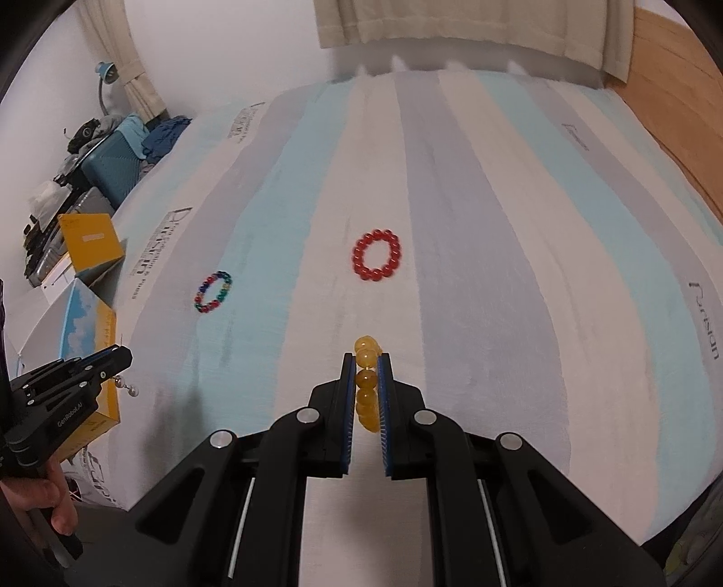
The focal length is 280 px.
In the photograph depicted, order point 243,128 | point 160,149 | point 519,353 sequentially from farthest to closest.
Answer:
point 160,149, point 243,128, point 519,353

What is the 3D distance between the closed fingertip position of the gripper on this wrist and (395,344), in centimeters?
15.0

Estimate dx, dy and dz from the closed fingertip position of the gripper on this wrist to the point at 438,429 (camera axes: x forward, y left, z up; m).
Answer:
(-0.062, -0.018, 0.000)

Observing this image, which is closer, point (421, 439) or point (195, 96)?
point (421, 439)

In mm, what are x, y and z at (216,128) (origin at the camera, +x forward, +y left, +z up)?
(780, 566, 612)

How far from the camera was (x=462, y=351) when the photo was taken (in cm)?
26.2

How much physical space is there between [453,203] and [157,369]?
493mm

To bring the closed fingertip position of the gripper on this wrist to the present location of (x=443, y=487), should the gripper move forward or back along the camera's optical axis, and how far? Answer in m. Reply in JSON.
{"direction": "back", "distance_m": 0.082}

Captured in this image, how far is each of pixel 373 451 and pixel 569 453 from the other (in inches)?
7.61

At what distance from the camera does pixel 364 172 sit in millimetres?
472

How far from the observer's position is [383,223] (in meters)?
0.385

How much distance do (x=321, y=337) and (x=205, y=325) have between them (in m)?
0.169

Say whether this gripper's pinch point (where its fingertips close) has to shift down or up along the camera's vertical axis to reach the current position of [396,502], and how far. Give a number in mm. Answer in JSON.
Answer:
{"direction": "down", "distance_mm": 145}

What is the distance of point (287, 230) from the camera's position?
0.404 meters

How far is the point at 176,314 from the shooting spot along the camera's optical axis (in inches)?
13.44

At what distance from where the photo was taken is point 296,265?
14.16 inches

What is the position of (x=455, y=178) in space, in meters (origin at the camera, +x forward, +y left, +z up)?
(0.432, -0.147, 0.199)

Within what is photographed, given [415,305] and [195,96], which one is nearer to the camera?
[415,305]

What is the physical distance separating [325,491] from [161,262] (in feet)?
1.587

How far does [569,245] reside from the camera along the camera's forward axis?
313 millimetres

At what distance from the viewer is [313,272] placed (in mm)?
347

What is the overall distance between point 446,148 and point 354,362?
519mm

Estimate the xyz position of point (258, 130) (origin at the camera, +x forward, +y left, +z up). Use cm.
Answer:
(70.4, 34.4, 50.7)

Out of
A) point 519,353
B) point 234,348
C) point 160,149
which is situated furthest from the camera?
point 160,149

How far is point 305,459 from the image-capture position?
0.200ft

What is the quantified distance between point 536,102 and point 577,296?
0.746 meters
